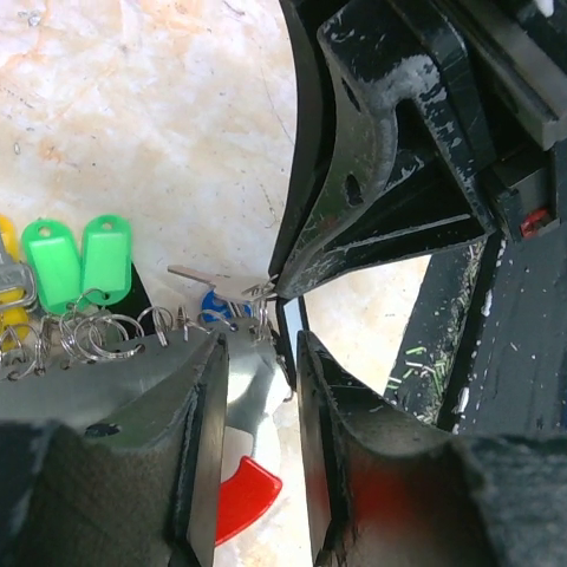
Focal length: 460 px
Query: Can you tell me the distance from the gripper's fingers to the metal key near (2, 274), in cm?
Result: 12.2 cm.
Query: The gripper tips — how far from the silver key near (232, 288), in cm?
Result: 4.2 cm.
